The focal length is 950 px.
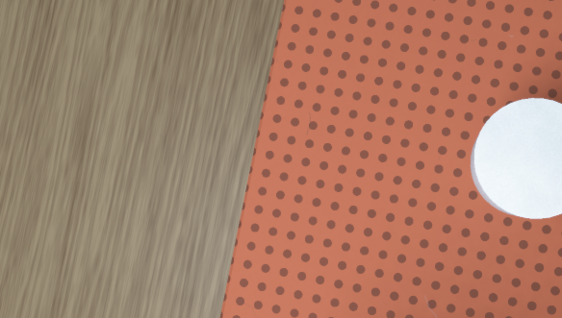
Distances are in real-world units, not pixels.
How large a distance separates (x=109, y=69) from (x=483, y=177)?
0.970 m

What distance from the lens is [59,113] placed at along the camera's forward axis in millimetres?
1366

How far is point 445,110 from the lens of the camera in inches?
20.84

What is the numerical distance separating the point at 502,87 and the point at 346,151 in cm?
9.4

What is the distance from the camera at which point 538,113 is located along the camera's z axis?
1.497ft

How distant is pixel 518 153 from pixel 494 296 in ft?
0.331

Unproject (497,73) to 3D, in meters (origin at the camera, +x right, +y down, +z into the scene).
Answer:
(0.120, -0.048, 0.525)

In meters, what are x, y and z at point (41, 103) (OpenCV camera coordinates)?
(-0.342, -0.080, 1.371)

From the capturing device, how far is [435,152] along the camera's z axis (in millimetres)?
529

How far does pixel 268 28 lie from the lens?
1.321 metres

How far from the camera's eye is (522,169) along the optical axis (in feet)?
1.497

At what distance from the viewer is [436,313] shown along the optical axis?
0.525 m

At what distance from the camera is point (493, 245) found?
0.522m

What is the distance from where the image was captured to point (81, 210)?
135.4 cm

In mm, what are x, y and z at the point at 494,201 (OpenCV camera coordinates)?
(103, 21, 458)
